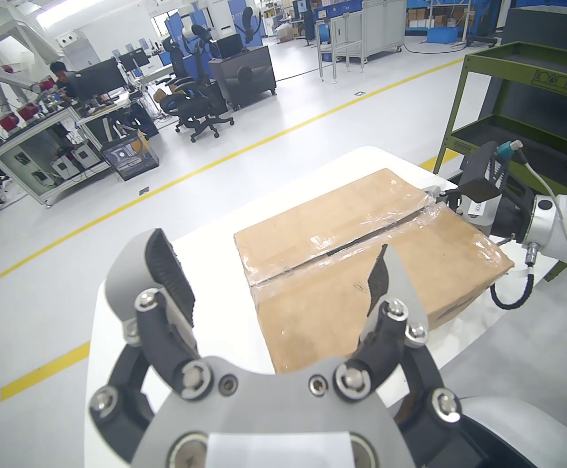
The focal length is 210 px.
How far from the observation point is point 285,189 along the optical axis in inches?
26.95

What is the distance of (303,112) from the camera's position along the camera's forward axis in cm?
267.9

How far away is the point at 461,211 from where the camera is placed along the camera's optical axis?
31.2 centimetres

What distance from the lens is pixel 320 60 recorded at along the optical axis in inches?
125.97

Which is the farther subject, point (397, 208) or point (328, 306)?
point (397, 208)

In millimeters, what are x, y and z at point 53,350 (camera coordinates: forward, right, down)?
(1193, -1384, 713)

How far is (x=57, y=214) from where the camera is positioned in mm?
2463

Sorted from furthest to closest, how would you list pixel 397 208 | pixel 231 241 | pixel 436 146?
pixel 436 146 > pixel 231 241 > pixel 397 208

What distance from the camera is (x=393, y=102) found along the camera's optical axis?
2338 mm

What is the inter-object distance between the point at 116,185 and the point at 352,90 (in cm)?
333.9

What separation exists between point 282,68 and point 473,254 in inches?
222.27

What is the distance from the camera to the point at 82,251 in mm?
1820

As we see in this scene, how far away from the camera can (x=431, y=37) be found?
370.2cm

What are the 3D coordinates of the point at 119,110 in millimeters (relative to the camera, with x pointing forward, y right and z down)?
(2687, -2082, -1681)

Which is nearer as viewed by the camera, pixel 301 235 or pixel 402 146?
pixel 301 235

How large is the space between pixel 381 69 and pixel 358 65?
0.558 metres

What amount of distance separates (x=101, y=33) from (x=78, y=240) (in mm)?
5227

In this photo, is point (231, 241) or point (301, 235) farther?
point (231, 241)

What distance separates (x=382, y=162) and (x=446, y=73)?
333.5 cm

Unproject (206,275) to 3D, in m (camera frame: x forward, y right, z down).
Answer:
(0.535, -0.176, 0.101)

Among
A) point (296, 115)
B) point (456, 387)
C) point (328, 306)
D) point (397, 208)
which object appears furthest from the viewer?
point (296, 115)

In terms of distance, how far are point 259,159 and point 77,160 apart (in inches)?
97.31

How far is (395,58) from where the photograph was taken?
134.63 inches
